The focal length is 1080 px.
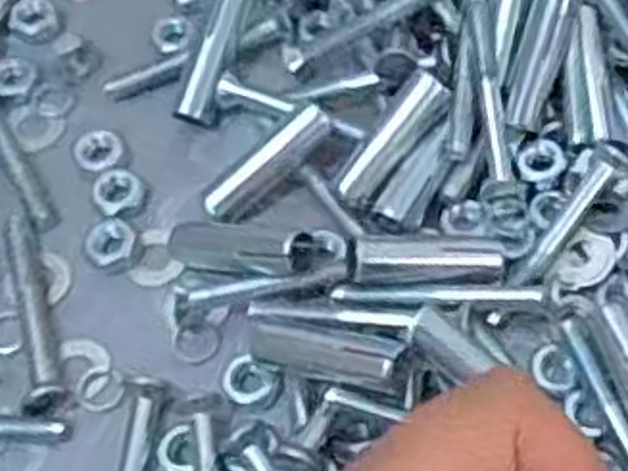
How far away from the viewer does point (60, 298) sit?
0.29 m

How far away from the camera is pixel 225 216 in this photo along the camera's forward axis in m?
0.29

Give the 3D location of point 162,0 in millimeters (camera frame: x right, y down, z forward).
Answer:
(-43, -70, 333)

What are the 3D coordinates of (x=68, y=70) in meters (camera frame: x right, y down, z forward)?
(-0.068, -0.047, 0.322)

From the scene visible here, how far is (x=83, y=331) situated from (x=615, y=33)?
16.0 centimetres

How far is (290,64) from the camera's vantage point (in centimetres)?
31.1

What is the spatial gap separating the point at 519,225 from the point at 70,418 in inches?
4.74

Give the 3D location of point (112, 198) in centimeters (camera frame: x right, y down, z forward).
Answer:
(-5.2, -1.0, 29.9)

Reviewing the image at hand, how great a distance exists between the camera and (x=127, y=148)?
0.31 m

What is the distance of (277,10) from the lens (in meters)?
0.32

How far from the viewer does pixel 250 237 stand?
0.30 meters

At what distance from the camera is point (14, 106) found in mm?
319

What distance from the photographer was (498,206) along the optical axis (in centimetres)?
28.3

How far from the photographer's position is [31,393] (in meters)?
0.27

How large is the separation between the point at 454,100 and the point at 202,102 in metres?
0.07
